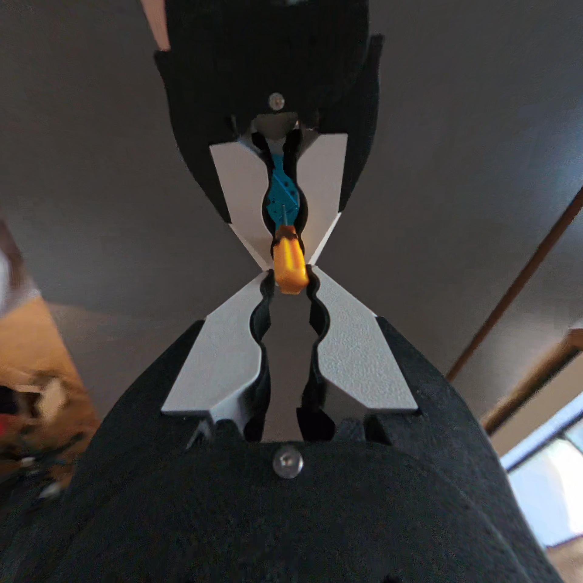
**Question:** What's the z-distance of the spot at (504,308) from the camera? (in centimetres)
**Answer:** 37.0

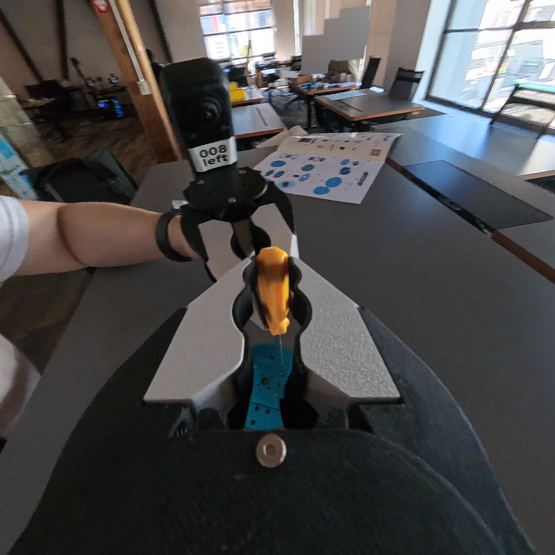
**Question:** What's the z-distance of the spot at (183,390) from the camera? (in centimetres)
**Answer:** 6.5

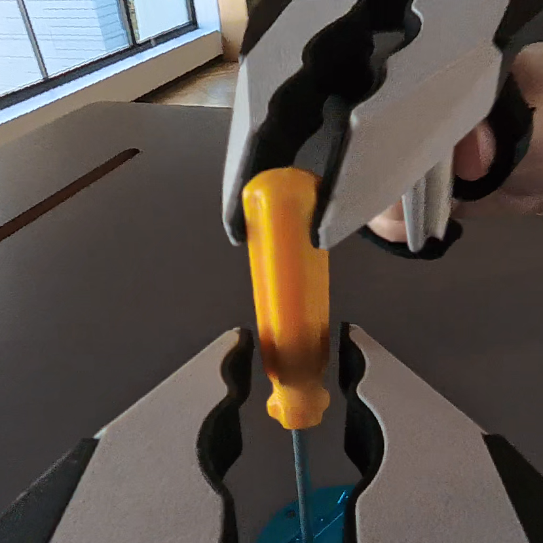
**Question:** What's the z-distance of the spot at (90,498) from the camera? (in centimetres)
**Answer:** 7.8

